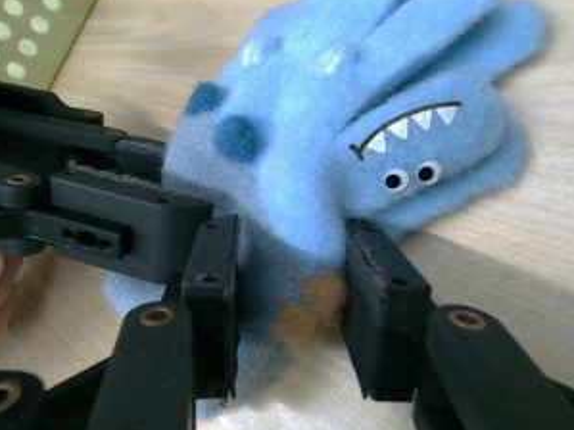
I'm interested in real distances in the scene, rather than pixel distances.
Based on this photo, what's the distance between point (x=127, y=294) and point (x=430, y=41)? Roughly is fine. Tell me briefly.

It's about 11 centimeters.

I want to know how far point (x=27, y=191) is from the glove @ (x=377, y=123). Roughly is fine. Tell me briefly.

I get 9 centimeters.

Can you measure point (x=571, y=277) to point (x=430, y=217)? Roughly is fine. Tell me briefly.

My estimate is 3 centimeters.

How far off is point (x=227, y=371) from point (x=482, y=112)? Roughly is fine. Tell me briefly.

It's about 7 centimeters.

